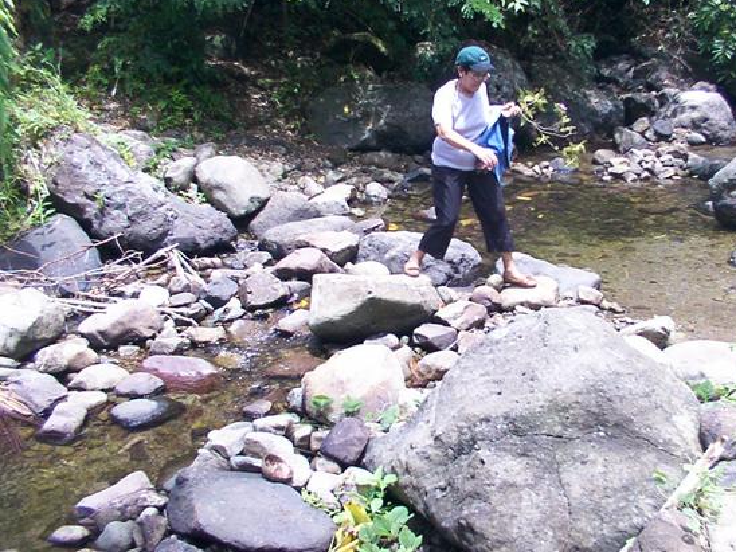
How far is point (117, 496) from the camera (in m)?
3.377
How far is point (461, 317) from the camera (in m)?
5.066
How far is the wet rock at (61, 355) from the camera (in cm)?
460.7
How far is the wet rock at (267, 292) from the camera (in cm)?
557.0
